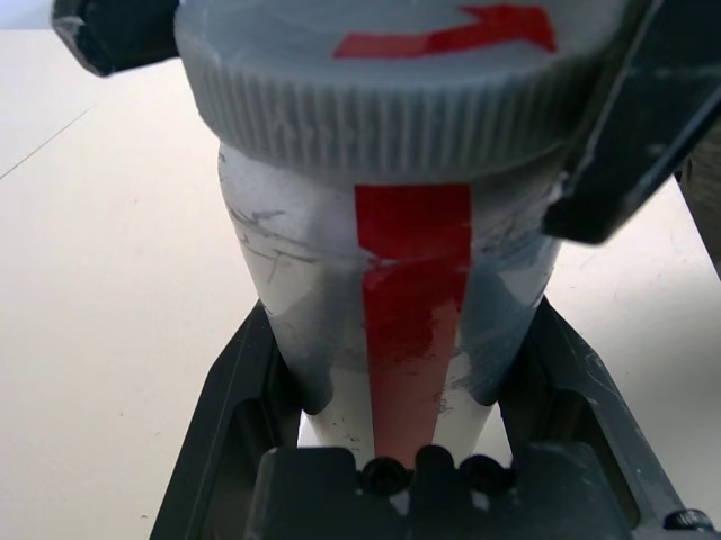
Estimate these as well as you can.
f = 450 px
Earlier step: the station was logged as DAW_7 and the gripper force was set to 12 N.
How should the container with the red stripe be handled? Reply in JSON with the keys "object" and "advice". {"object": "container with the red stripe", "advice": "Hold it firmly around the body without squeezing too hard, and keep it upright in case the lid is loose."}
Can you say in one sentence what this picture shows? A white container with a ribbed grey lid, marked with a red stripe and a red arrow, sits between the black jaws of a gripper above a pale surface.
Where along the depth axis is point (301, 293), counting from the camera? (in millimetres) roughly 64 millimetres
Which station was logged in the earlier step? The station was logged as DAW_7.
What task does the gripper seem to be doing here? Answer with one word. Grasping
Of the bottle near (394, 305) and point (512, 370), is the latter farther from the camera? yes
In this picture, how far from the camera is point (386, 378)? (in millimetres) roughly 73 millimetres
How far is point (426, 474) from me, looking through this camera? (in millimetres) roughly 60 millimetres
